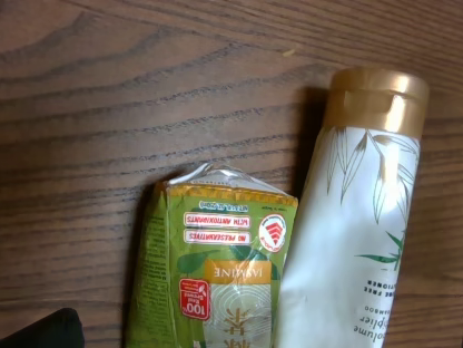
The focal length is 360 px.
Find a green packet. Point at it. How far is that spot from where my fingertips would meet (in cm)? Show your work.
Where the fingertips would meet: at (263, 329), depth: about 9.5 cm
Green packet: at (218, 215), depth: about 13.1 cm
Forward = object depth - fingertip depth = 13.1 - 9.5 = 3.6 cm
Right of the fingertips: about -1.6 cm
Down from the fingertips: about -2.9 cm
Straight-line distance = sqrt(forward^2 + right^2 + down^2) = sqrt(3.6^2 + (-1.6)^2 + (-2.9)^2) = 4.9 cm
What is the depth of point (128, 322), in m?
0.15
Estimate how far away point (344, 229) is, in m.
0.16
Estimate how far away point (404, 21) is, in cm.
22.3
